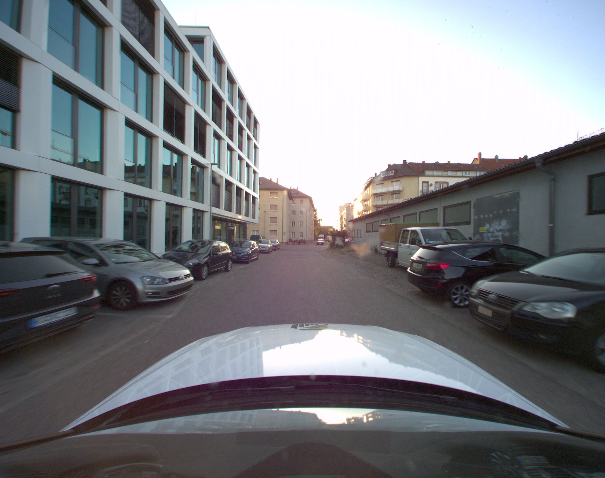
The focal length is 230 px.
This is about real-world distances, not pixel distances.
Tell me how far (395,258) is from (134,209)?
13085mm

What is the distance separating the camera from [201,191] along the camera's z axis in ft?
58.3

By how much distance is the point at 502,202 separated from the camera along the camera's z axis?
329 inches

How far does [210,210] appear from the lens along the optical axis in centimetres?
1772

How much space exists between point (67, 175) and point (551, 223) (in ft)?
51.8

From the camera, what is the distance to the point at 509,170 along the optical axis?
303 inches

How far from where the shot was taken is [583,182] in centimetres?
598

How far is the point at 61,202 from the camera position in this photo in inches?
2263

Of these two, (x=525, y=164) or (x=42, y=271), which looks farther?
(x=525, y=164)

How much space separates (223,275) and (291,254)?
12915 mm

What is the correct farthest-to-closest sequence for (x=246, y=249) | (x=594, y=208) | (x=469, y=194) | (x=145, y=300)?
(x=246, y=249)
(x=469, y=194)
(x=594, y=208)
(x=145, y=300)

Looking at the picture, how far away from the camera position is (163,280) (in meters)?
5.23

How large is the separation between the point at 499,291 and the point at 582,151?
5.62m

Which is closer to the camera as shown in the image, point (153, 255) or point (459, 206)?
point (153, 255)

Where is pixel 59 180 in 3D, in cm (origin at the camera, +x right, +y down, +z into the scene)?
(-880, -202, 806)

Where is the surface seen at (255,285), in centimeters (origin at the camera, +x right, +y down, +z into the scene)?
(-172, 158, 759)

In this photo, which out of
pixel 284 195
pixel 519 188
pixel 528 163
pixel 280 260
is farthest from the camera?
pixel 284 195

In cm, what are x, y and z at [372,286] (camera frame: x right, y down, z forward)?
(207, 153, 718)

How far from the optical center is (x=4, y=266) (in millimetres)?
2777

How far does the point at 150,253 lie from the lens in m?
6.40

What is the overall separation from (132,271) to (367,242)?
872 inches

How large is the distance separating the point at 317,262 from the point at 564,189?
11.3m

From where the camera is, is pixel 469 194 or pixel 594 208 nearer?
pixel 594 208
